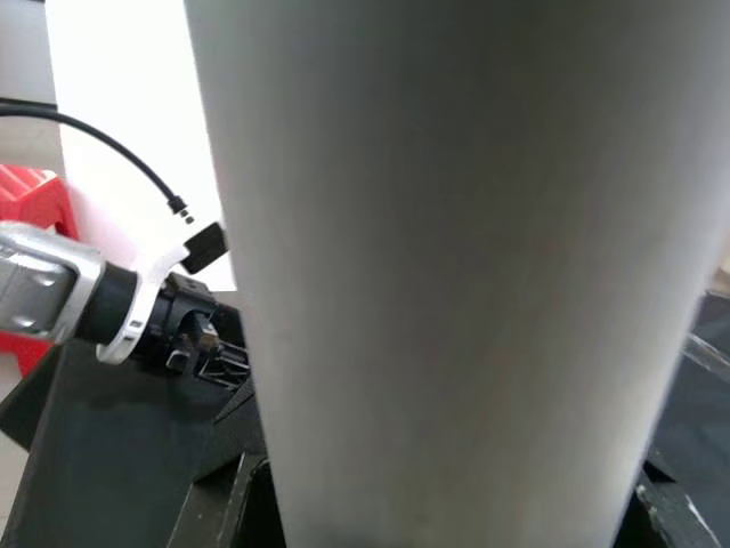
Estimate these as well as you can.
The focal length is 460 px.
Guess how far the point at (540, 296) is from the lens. approximately 0.044 metres
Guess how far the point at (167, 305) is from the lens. approximately 0.298 metres
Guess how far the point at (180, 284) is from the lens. approximately 0.309 metres
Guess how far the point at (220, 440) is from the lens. approximately 0.069 metres
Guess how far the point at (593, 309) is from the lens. approximately 0.046 metres
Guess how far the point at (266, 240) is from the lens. approximately 0.050 metres
